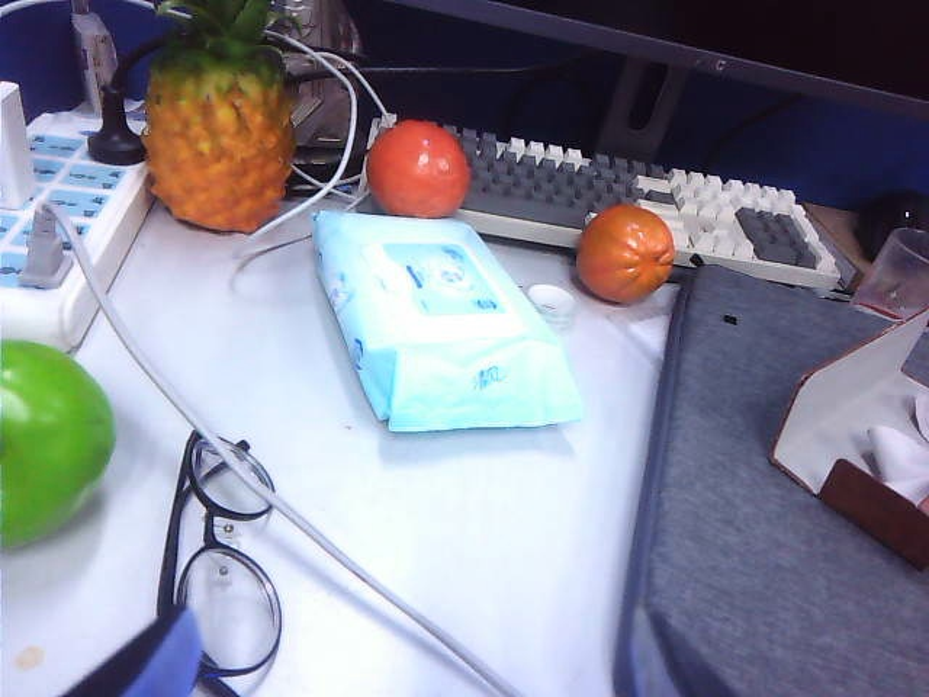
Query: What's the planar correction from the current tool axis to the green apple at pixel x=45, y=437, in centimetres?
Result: left by 14.9, then down by 6.5
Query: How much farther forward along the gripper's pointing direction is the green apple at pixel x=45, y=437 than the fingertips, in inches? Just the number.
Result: 5.1
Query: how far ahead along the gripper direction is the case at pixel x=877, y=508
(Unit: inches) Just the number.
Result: 7.7
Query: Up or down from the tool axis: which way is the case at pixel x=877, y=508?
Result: down
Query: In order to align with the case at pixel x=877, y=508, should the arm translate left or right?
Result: right
